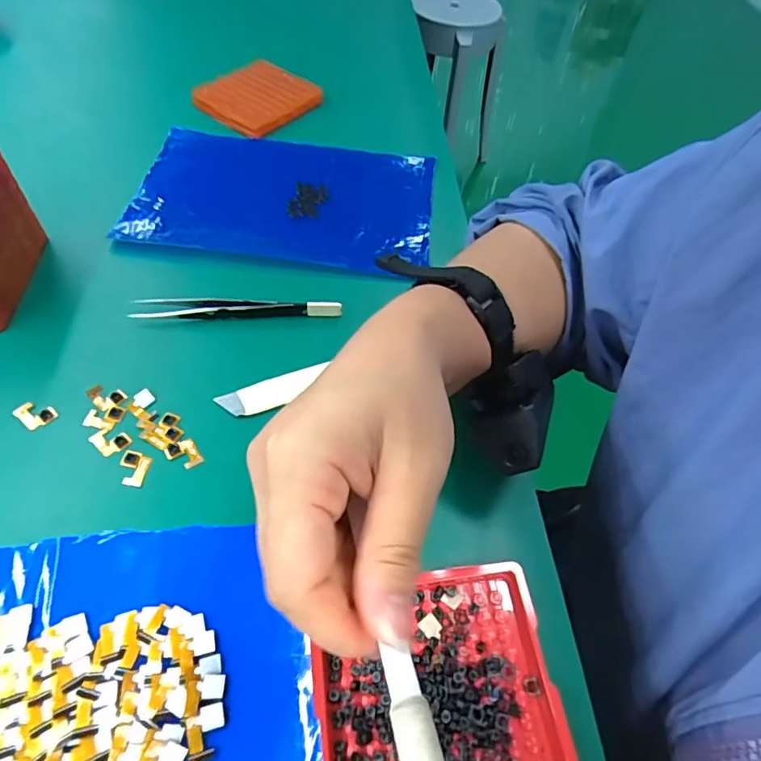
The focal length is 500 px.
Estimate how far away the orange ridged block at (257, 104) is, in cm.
46.3
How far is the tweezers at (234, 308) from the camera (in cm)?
31.5
